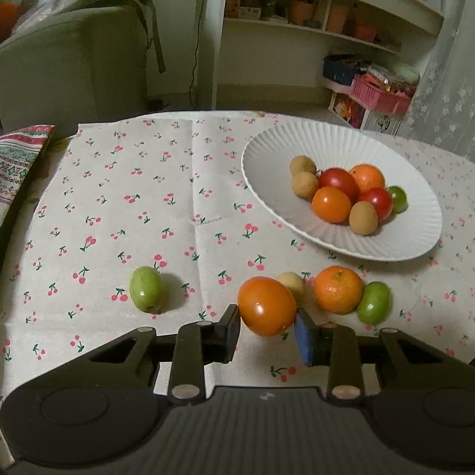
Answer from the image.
the orange tomato span across ... 3cm
the orange tomato z-depth ... 14cm
